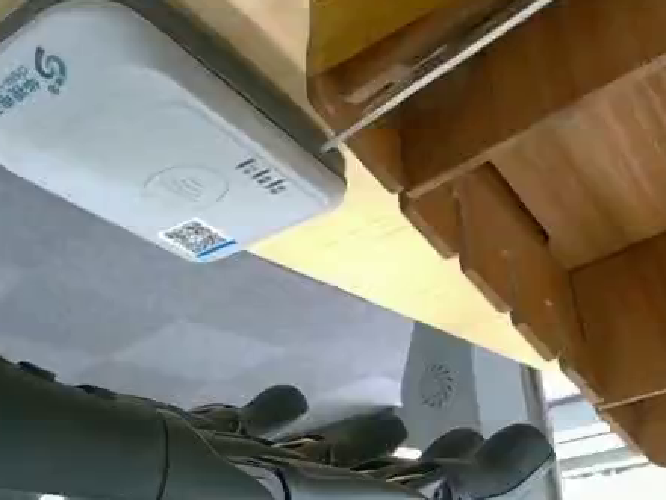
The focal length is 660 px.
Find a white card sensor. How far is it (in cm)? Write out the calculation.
Position in the image: (141, 138)
Endpoints: (2, 22), (291, 227)
Apparent span = √((291 - 2)² + (227 - 22)²) = 354 px
Real span ≈ 12.4 cm
Depth = focal length × real span / apparent span = 660 × 12.4 / 354 = 23.1 cm
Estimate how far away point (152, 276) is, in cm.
186.5
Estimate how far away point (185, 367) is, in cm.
252.2
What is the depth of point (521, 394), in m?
1.43
